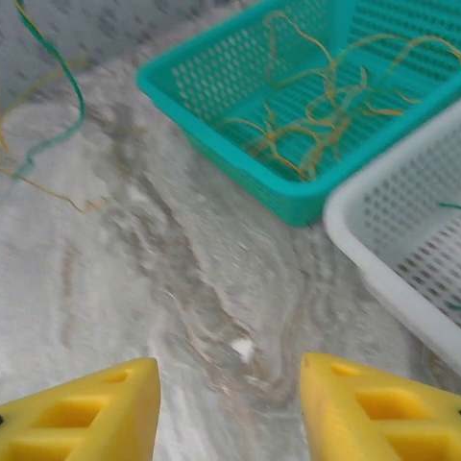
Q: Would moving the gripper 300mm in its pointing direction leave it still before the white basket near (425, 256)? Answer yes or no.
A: no
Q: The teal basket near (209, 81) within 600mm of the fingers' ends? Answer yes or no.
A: yes
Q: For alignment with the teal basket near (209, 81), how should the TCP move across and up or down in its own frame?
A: left: 18mm, then up: 43mm
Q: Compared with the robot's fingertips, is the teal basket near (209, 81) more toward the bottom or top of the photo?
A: top
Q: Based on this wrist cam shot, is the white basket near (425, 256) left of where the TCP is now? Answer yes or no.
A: no
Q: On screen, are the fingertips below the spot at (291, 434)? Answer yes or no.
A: no
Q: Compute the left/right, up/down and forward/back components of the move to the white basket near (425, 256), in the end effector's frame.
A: right: 184mm, then down: 95mm, then forward: 229mm
